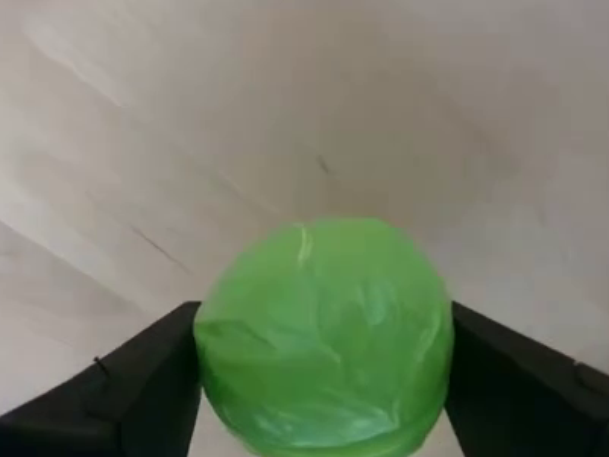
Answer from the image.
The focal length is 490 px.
The camera's distance to the point at (492, 82) comes out to 11.6 cm.
The point at (131, 356) is at a depth of 7.4 cm.
Relative to the point at (365, 365), the point at (88, 304) is further back by 5.9 cm.
The point at (41, 301) and the point at (586, 122) sit about 15.2 cm from each other.
